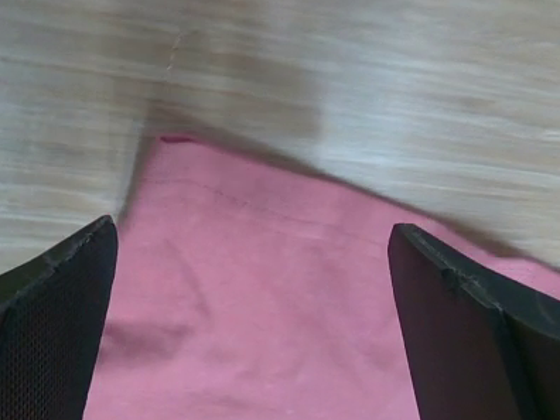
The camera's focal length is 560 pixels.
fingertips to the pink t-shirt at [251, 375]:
9.4 centimeters
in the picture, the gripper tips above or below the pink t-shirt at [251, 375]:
above
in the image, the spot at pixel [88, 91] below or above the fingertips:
above
